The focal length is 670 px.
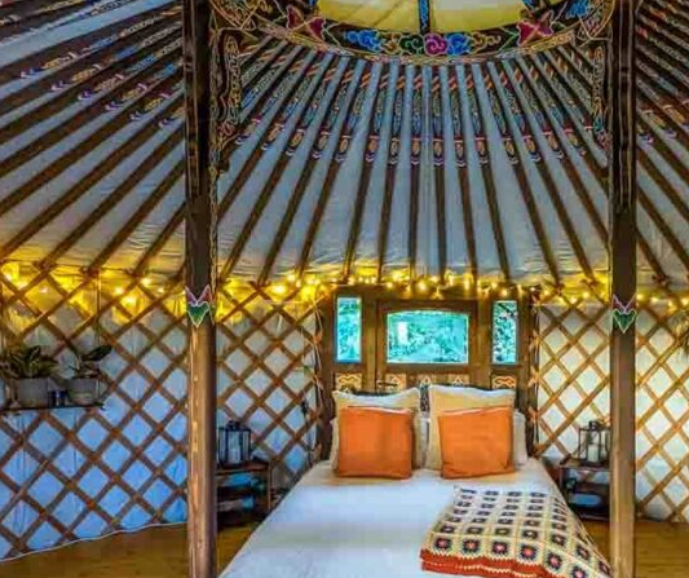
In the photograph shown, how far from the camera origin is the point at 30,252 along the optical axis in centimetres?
413

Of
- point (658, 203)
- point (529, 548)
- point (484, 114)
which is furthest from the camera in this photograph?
point (658, 203)

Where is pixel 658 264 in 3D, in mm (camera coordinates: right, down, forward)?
(2016, -150, 4158)

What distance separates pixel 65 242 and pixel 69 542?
6.54 ft

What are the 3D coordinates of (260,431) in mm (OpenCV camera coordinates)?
(-628, 1100, 5099)

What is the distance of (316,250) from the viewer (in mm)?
4555

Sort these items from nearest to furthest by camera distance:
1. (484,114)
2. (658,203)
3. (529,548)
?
(529,548), (484,114), (658,203)

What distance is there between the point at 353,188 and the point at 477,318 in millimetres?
1635

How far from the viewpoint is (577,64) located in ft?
8.81

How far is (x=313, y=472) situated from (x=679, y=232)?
2.66 m

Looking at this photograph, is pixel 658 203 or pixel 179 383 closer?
pixel 658 203

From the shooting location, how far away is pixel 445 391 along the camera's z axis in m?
4.36

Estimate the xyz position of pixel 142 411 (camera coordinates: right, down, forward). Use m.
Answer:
(-1.41, 0.89, 4.82)

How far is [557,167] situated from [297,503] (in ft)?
7.38

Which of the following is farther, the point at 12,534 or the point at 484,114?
the point at 12,534

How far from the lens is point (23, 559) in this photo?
420cm

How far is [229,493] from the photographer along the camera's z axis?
4700mm

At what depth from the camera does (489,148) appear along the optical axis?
11.4ft

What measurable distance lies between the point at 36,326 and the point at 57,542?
1418 mm

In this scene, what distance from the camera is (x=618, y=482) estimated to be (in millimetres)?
2270

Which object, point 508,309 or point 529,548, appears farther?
point 508,309

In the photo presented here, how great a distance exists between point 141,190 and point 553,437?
10.9 ft

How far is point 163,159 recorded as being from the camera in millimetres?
3441
